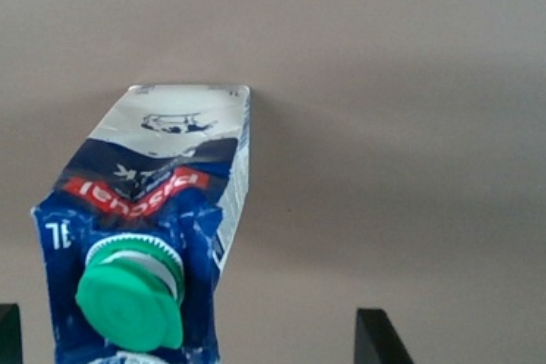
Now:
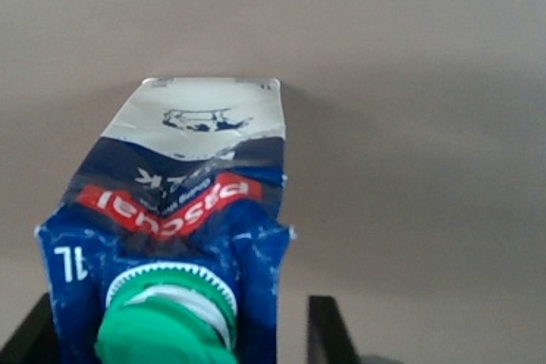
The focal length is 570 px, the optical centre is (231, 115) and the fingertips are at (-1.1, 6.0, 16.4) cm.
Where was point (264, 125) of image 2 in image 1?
[225, 128]
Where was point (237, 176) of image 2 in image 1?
[190, 170]
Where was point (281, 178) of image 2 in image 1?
[228, 171]
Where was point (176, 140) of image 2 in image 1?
[152, 140]
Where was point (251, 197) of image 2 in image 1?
[197, 185]
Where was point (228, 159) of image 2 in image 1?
[188, 156]
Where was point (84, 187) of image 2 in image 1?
[70, 178]
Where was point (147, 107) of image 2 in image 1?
[129, 112]
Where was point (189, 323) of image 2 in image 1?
[145, 278]
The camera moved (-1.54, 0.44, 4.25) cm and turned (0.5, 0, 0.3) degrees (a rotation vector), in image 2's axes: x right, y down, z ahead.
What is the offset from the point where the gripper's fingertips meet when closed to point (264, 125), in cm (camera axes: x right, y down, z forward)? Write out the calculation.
Match in image 1: (225, 128)
Lens distortion: small
With the camera's turn undone = (225, 128) rotated by (-0.5, 0, -0.3) degrees = (225, 133)
Shift in x = 225 - 264 = -39 px
Pixels from centre = 225 - 231 = -6 px
Depth = (focal length * move right - pixels from centre * move ahead) / shift = (570 * (-1.54) - (-6) * 4.25) / (-39) = (-877.8 - (-25.5)) / (-39) = -852.3 / (-39) = 21.9 cm
Right of the camera = (x - centre x) * depth / focal length = (264 - 231) * 21.9 / 570 = 1.3 cm
Down from the camera = (y - centre y) * depth / focal length = (125 - 115) * 21.9 / 570 = 0.4 cm
Offset = (right, down, depth) - fingertips = (1.3, 0.4, 21.9) - (-1.1, 6.0, 16.4) = (2.4, -5.6, 5.5) cm
Between the fingers? no
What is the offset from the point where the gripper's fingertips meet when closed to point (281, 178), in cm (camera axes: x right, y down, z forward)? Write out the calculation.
Match in image 1: (228, 171)
Lens distortion: small
With the camera's turn undone = (228, 171) rotated by (-0.5, 0, -0.3) degrees = (228, 176)
Shift in x = 228 - 281 = -53 px
Pixels from centre = 228 - 231 = -3 px
Depth = (focal length * move right - pixels from centre * move ahead) / shift = (570 * (-1.54) - (-3) * 4.25) / (-53) = (-877.8 - (-12.75)) / (-53) = -865.05 / (-53) = 16.3 cm
Right of the camera = (x - centre x) * depth / focal length = (281 - 231) * 16.3 / 570 = 1.4 cm
Down from the camera = (y - centre y) * depth / focal length = (178 - 115) * 16.3 / 570 = 1.8 cm
Offset = (right, down, depth) - fingertips = (1.4, 1.8, 16.3) - (-1.1, 6.0, 16.4) = (2.5, -4.2, -0.1) cm
Between the fingers? no
